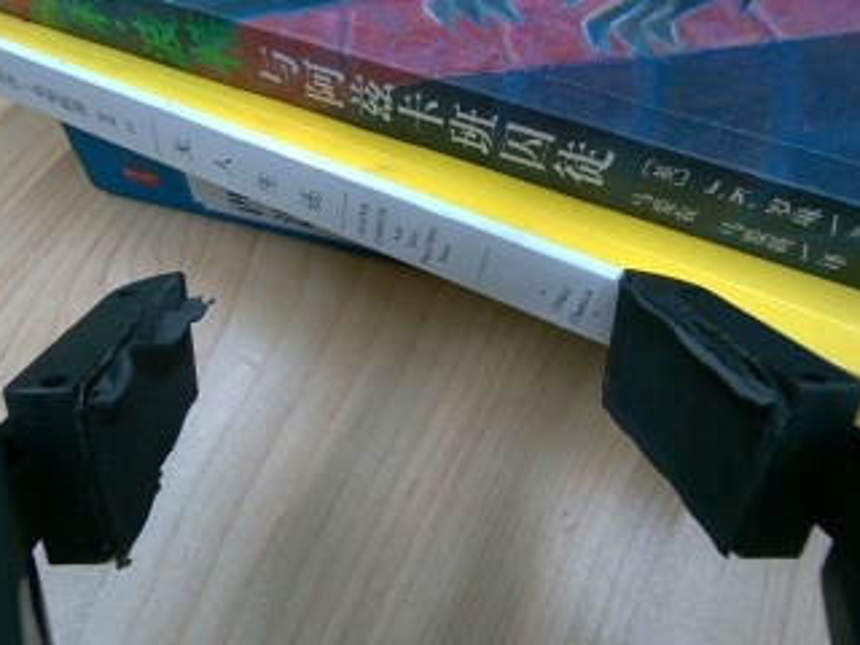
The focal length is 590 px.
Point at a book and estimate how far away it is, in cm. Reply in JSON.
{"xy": [503, 235], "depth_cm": 10.1}
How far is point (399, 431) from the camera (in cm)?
13.4
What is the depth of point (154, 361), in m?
0.09
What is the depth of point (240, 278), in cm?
15.7
